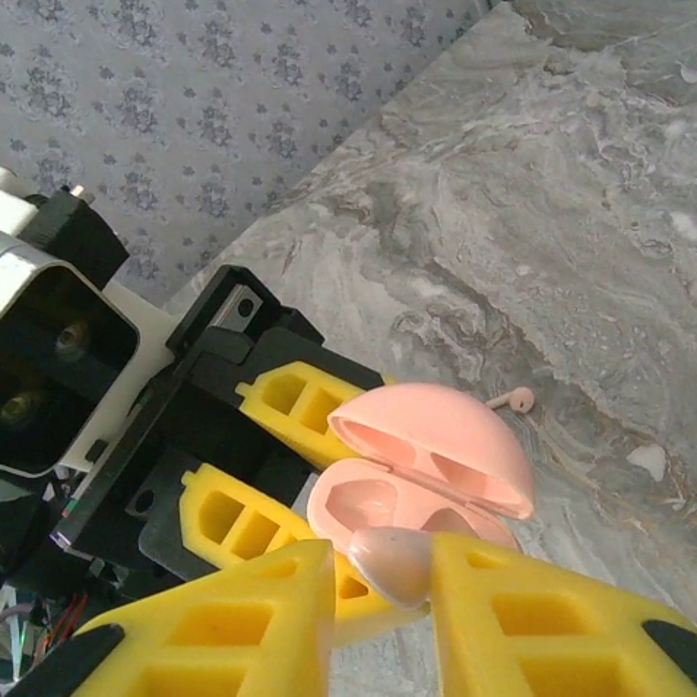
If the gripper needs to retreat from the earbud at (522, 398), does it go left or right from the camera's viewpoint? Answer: left
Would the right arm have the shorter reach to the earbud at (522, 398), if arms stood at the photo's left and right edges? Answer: yes
